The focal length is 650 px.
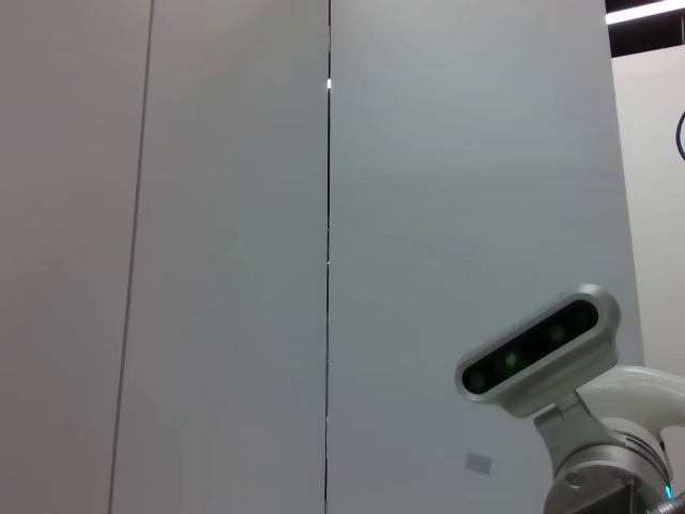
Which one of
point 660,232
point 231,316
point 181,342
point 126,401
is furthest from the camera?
point 660,232

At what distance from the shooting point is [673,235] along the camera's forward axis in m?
1.93

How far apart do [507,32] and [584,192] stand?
0.27m

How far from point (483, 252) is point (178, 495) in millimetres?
492

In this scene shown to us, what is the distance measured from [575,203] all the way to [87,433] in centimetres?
64.1

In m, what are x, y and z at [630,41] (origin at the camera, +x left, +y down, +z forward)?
(-1.332, -0.987, 2.968)

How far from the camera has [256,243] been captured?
0.75m

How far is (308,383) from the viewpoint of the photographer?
0.85 m

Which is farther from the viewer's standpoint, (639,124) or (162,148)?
(639,124)

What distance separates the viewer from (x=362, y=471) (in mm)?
846

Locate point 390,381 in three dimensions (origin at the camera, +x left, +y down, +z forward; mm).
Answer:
(-73, 161, 863)

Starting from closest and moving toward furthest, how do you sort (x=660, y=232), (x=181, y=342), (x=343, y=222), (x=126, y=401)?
1. (x=126, y=401)
2. (x=181, y=342)
3. (x=343, y=222)
4. (x=660, y=232)

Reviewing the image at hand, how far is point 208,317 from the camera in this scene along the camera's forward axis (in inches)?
25.65

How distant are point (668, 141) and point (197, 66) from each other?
1.76 meters

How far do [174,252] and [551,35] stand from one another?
629mm

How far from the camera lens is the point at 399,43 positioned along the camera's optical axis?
1.00 meters

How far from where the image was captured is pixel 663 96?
2.04 meters

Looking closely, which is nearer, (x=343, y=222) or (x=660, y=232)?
(x=343, y=222)

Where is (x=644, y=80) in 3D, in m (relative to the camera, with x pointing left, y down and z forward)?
(-0.978, -0.566, 2.081)

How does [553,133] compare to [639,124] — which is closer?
[553,133]

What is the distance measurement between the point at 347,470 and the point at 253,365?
0.759 ft

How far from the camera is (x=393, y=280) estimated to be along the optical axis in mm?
896

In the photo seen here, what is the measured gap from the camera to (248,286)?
728 millimetres
